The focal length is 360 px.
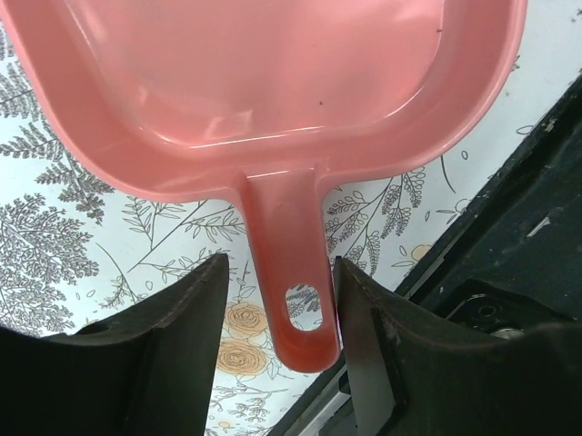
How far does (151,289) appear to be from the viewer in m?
0.198

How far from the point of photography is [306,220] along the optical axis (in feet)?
0.403

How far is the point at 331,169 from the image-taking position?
114 mm

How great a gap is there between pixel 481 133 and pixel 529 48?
0.030m

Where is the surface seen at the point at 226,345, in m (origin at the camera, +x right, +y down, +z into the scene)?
(-0.036, 0.078, 0.223)

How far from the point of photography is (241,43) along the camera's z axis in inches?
4.70

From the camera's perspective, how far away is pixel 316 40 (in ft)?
0.385

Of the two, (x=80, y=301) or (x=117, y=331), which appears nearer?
(x=117, y=331)

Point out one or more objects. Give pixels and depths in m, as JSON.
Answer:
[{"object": "pink dustpan", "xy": [273, 91], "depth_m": 0.128}]

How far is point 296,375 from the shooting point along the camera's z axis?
0.236 metres

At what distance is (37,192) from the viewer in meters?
0.166

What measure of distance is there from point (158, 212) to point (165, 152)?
3.9cm

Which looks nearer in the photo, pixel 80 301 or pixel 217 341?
pixel 217 341

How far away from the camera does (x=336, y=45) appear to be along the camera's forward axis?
11.8 centimetres

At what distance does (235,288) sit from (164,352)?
0.396 ft

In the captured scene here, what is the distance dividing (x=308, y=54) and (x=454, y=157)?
0.225ft

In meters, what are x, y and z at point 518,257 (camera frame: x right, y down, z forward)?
(0.112, 0.017, 0.169)

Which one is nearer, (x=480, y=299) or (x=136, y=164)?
(x=136, y=164)
